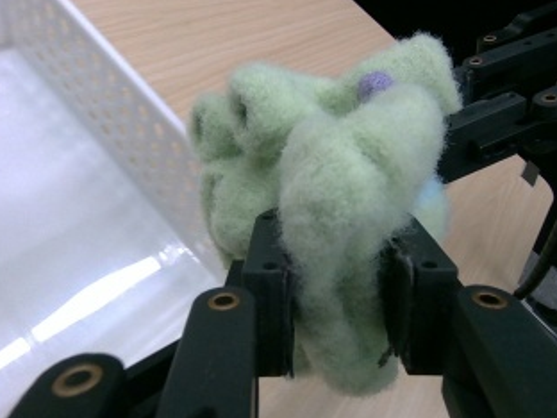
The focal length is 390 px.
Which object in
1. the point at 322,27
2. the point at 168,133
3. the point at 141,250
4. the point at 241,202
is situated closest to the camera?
the point at 241,202

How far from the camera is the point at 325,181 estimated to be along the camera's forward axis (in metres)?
0.066

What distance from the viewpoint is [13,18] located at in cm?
27.9

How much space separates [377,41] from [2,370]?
20.52 inches

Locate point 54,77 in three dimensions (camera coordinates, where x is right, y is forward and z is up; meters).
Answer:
(-0.157, 0.281, 0.092)

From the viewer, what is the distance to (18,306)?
218mm

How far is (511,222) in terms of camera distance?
421mm

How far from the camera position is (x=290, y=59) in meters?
0.426

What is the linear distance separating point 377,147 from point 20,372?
0.725ft

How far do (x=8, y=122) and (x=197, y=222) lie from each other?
0.488 feet

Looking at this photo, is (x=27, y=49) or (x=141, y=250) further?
(x=27, y=49)

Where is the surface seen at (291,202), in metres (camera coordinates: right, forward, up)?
(0.002, 0.069, 0.001)

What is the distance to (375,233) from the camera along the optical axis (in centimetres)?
7.2

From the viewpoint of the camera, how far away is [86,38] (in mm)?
229

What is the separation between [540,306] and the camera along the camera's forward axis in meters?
1.350

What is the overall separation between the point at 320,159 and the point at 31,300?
219 millimetres

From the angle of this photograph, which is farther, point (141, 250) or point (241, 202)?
point (141, 250)

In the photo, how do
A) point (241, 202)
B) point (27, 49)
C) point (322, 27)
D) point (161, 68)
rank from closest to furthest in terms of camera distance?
point (241, 202) < point (27, 49) < point (161, 68) < point (322, 27)

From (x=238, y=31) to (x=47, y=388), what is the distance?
0.423 m

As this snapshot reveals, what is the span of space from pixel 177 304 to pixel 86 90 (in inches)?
5.94

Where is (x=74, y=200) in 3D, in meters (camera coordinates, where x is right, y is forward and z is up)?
(-0.132, 0.259, 0.005)

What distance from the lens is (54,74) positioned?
0.279m

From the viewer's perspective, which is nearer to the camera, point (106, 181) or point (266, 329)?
point (266, 329)
